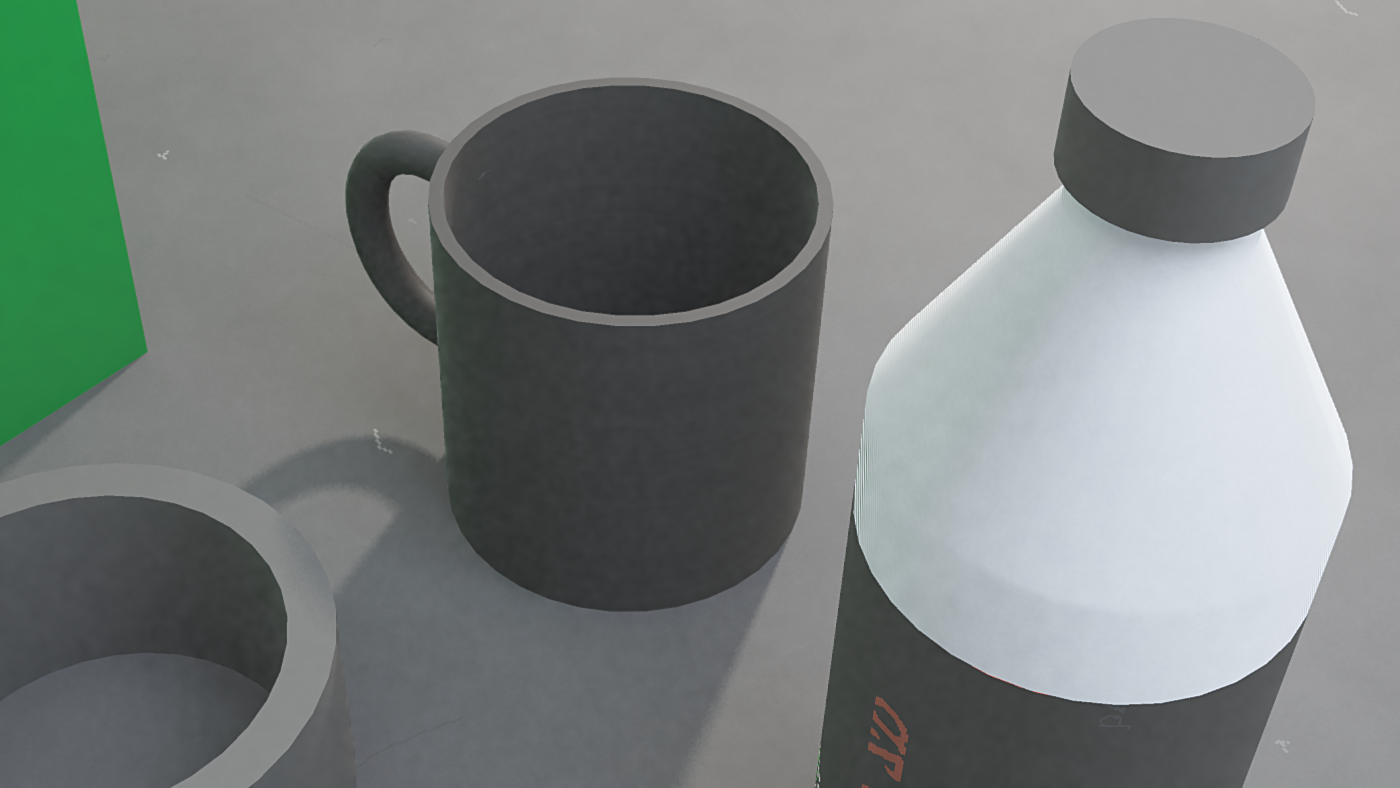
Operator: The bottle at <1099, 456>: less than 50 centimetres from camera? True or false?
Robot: true
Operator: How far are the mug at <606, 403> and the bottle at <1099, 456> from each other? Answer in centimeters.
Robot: 15.2 centimetres
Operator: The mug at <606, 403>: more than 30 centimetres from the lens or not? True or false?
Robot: true
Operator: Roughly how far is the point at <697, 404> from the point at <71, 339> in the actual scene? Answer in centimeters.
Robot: 16.3 centimetres
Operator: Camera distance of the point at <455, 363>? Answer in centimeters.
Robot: 41.2 centimetres
